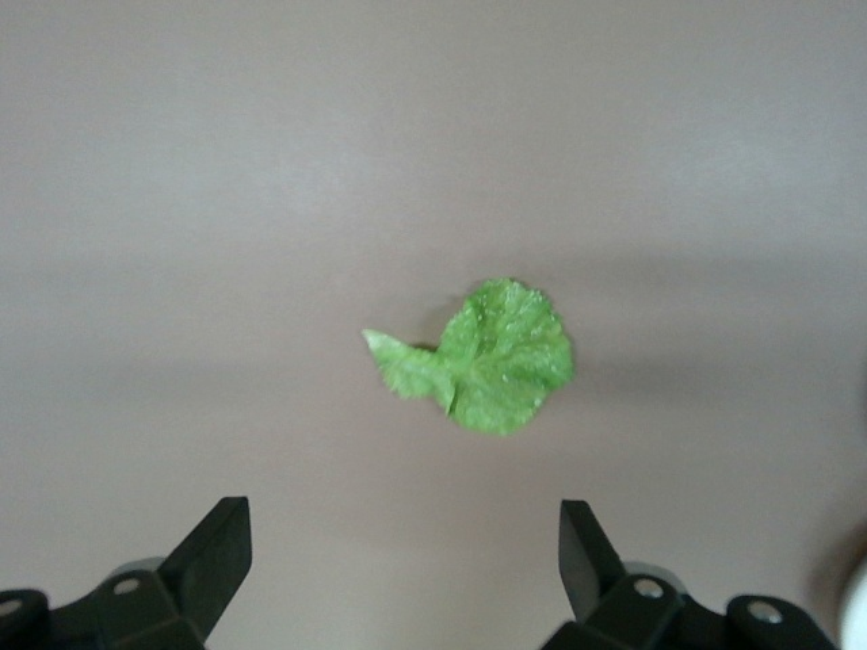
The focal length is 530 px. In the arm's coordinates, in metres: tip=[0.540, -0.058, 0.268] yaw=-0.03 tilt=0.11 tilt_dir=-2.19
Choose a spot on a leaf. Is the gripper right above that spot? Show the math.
Leaf: at (501, 358)
Going straight down, the gripper lands at: (444, 349)
Offset right in the picture ≈ 0.046 m
Offset up in the picture ≈ -0.009 m
Picture right, in the arm's axes = (cos(yaw), sin(yaw)) = (cos(-0.03), sin(-0.03)) = (1.000, -0.030)
Picture up, in the arm's axes = (-sin(yaw), cos(yaw)) = (0.030, 1.000)
Move = offset right × picture right + offset up × picture up = 0.046 × (1.000, -0.030) + (-0.009) × (0.030, 1.000) = (0.046, -0.010) m
Target = tip + move = (0.540, -0.058) + (0.046, -0.010) = (0.586, -0.068) m
Distance to move = √(0.046² + (-0.010)²) = 0.047 m
Lined up (within 0.02 m)? 0.047 ≥ 0.02, so no
